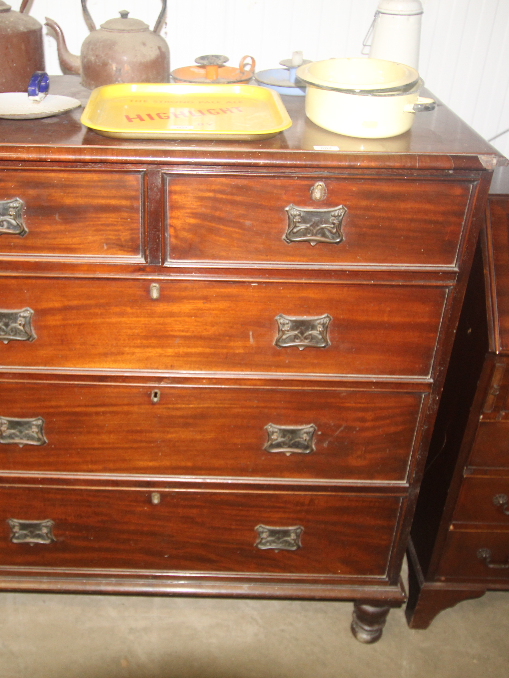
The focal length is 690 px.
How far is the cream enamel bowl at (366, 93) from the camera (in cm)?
132.9
